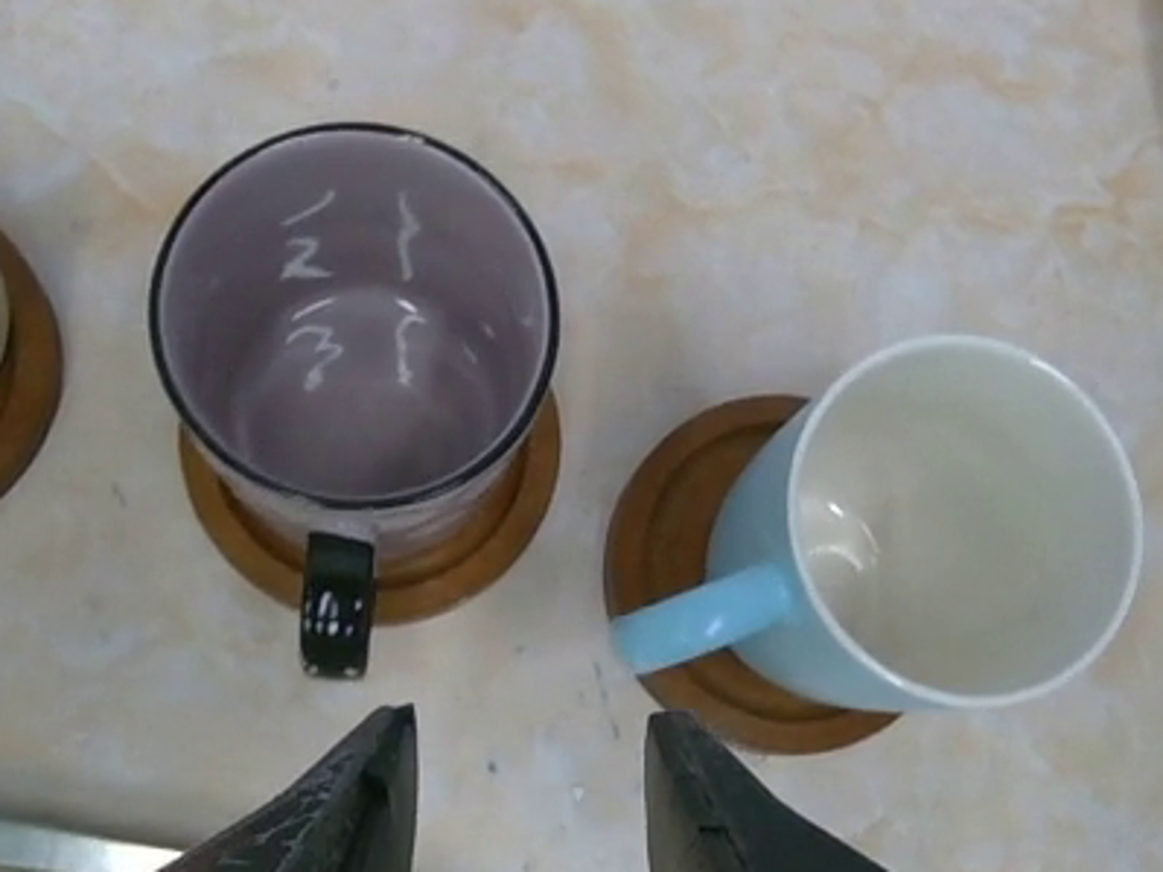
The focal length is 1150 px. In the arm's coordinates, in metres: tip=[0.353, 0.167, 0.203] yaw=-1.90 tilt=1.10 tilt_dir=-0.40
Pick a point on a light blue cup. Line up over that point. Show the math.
Light blue cup: at (925, 546)
Going straight down, the gripper lands at: (444, 788)
Error right in the image ≈ 0.132 m
Error up in the image ≈ 0.067 m
Image right, in the arm's axes = (cos(yaw), sin(yaw)) = (cos(-1.90), sin(-1.90)) = (-0.323, -0.946)
Image up, in the arm's axes = (-sin(yaw), cos(yaw)) = (0.946, -0.323)
Move = error right × image right + error up × image up = 0.132 × (-0.323, -0.946) + 0.067 × (0.946, -0.323) = (0.021, -0.147) m
Goal = tip + move = (0.353, 0.167) + (0.021, -0.147) = (0.374, 0.020) m
Length of the move = √(0.021² + (-0.147)²) = 0.148 m
Lined up before the move (within 0.02 m)? 0.148 ≥ 0.02, so no
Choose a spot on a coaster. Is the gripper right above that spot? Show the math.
Coaster: at (666, 511)
Going straight down, the gripper lands at: (444, 788)
Error right in the image ≈ 0.062 m
Error up in the image ≈ 0.080 m
Image right, in the arm's axes = (cos(yaw), sin(yaw)) = (cos(-1.90), sin(-1.90)) = (-0.323, -0.946)
Image up, in the arm's axes = (-sin(yaw), cos(yaw)) = (0.946, -0.323)
Move = error right × image right + error up × image up = 0.062 × (-0.323, -0.946) + 0.080 × (0.946, -0.323) = (0.056, -0.084) m
Goal = tip + move = (0.353, 0.167) + (0.056, -0.084) = (0.409, 0.083) m
Length of the move = √(0.056² + (-0.084)²) = 0.101 m
Lined up (within 0.02 m)? 0.101 ≥ 0.02, so no
